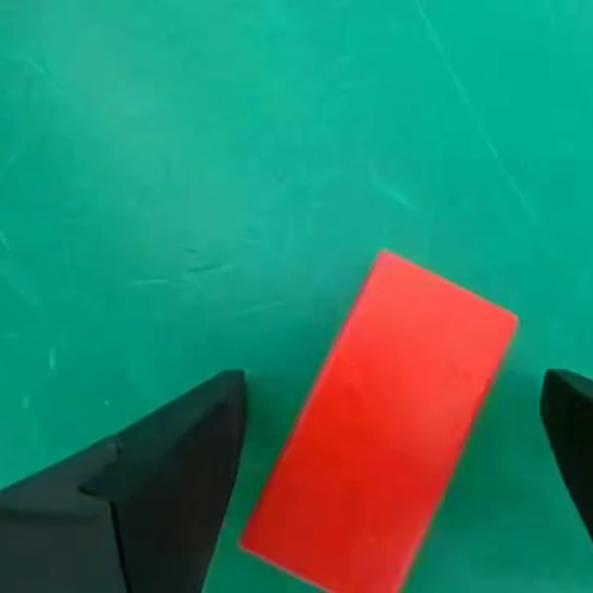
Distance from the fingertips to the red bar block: 17 mm.
